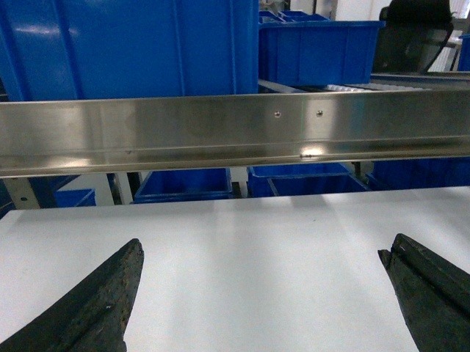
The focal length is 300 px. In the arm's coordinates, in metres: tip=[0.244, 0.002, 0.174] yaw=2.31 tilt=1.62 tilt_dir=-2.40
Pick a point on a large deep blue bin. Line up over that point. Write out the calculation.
Large deep blue bin: at (131, 47)
Where the gripper would land: below the picture
Gap right in the picture ≈ -0.142 m
Gap up in the picture ≈ 0.324 m
Picture right, in the arm's axes = (cos(yaw), sin(yaw)) = (cos(2.31), sin(2.31)) = (-0.674, 0.739)
Picture up, in the arm's axes = (-sin(yaw), cos(yaw)) = (-0.739, -0.674)
Move = gap right * picture right + gap up * picture up = -0.142 * (-0.674, 0.739) + 0.324 * (-0.739, -0.674) = (-0.144, -0.323) m
Target = tip + move = (0.244, 0.002) + (-0.144, -0.323) = (0.100, -0.321) m
Distance to move = sqrt((-0.144)^2 + (-0.323)^2) = 0.354 m
Lined up before moving (within 0.02 m)? 0.354 >= 0.02, so no
